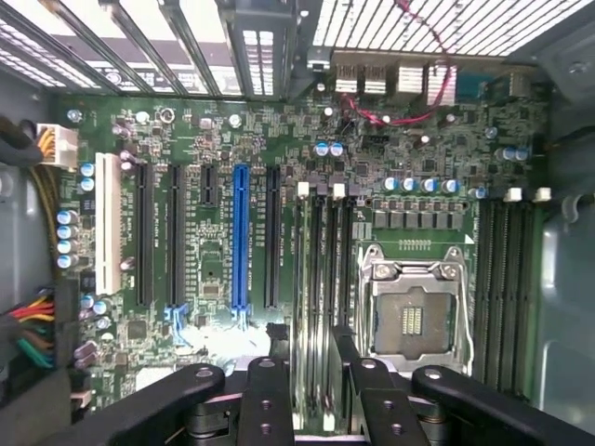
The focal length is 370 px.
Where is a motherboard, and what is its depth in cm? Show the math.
Position in the image: (243, 228)
Edges: (63, 255), (477, 253)
Apparent size = √((477 − 63)² + (255 − 253)²) = 414 px
True size ≈ 26.9 cm
Depth = focal length × true size ÷ apparent size = 370 × 26.9 ÷ 414 = 24.0 cm
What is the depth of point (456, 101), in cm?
24.1
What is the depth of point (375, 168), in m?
0.241
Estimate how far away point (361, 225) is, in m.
0.242
